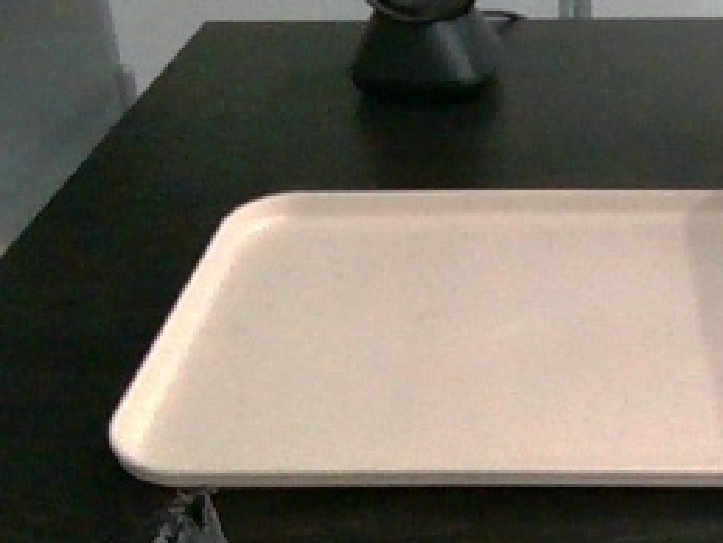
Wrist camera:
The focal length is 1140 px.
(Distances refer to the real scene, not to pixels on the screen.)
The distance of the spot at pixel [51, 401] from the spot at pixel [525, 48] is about forty-five centimetres.
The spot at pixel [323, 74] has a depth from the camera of seventy-nine centimetres.
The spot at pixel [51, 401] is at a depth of fifty centimetres.
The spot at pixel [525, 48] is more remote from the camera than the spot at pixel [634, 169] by eighteen centimetres.
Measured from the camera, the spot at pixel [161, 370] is forty-nine centimetres away.
